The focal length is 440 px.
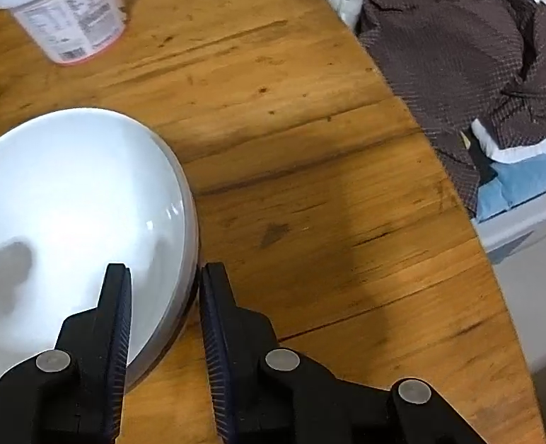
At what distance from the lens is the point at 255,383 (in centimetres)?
8.1

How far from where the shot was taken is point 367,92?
10.93 inches

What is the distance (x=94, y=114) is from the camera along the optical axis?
0.14m

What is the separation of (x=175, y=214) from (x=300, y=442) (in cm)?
8.6

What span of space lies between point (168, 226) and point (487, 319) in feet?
0.54

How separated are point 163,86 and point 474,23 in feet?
1.43

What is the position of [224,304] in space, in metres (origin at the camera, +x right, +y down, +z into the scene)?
(-0.011, 0.020, 0.103)

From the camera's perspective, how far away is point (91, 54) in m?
0.34

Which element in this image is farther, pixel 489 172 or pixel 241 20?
pixel 489 172

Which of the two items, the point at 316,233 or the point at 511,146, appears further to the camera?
the point at 511,146

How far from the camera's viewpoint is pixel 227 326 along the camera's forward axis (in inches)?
3.76

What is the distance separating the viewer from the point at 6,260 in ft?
0.49

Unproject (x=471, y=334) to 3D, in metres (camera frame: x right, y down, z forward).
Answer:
(0.101, 0.057, 0.196)

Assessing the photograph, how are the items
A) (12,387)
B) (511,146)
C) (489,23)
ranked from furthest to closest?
1. (511,146)
2. (489,23)
3. (12,387)

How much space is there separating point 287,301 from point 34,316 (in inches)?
4.76

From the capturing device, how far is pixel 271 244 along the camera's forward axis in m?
0.23

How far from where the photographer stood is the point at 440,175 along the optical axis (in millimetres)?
240

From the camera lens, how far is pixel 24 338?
0.463ft

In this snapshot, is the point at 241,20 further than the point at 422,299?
Yes

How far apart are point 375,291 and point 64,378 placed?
0.17 m

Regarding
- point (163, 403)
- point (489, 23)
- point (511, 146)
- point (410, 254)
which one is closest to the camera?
point (163, 403)

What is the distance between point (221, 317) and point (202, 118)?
0.21 metres

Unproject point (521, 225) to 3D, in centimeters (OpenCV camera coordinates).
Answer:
(37.1, 1.8, 56.7)
